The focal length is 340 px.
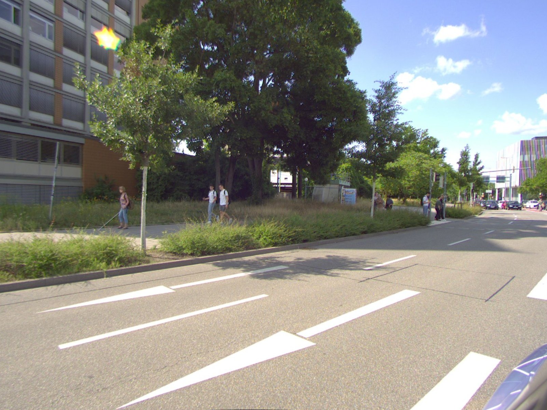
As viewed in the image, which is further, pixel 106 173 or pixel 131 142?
pixel 106 173

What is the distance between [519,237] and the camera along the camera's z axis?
13937 millimetres

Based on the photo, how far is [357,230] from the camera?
13.5 meters

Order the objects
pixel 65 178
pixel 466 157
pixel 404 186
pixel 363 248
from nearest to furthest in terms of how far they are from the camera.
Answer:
pixel 363 248 → pixel 65 178 → pixel 466 157 → pixel 404 186

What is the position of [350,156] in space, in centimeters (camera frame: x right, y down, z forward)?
(369, -227, 1666)

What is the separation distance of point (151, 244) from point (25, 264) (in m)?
3.99

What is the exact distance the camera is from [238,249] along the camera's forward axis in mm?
9288

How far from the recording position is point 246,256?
889cm

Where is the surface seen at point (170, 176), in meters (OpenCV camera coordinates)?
(-8.27, -2.20, 26.77)

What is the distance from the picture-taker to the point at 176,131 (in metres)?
8.15

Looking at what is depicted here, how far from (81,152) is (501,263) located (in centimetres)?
2406

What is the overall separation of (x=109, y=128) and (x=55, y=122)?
32.4 m

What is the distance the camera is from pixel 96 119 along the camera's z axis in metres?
7.89

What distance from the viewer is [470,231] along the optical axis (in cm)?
1674

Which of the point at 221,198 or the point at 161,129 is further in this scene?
the point at 221,198

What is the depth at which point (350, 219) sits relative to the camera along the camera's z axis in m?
13.4

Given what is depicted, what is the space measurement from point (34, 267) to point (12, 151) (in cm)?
1684

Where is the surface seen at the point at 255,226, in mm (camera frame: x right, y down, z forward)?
(-580, 645, 10734)

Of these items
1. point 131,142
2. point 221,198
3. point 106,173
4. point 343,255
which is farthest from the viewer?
point 106,173

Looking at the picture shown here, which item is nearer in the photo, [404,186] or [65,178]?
[65,178]

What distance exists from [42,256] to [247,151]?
51.2 ft

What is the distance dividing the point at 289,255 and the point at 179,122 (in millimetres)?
4428

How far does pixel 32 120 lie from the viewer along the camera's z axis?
31105 millimetres
